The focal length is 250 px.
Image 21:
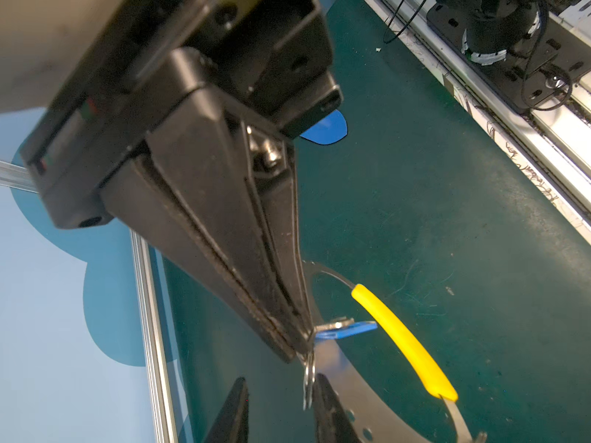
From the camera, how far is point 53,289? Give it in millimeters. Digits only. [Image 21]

454

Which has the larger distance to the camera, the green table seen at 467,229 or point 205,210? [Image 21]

green table seen at 467,229

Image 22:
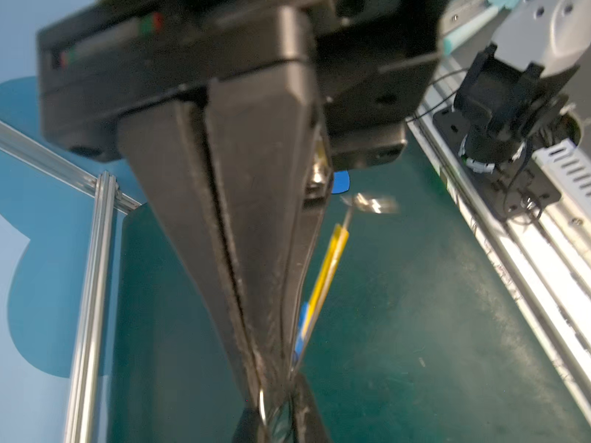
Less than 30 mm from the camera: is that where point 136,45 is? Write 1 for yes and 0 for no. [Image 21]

0

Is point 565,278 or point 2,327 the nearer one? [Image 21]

point 565,278

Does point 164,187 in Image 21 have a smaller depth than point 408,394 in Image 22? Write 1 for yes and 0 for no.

1

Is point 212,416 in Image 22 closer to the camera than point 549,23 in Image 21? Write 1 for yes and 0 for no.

0

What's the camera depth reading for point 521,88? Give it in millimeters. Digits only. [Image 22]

280

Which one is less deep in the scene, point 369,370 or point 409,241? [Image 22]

point 369,370

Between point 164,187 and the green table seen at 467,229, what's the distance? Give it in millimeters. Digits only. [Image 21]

358

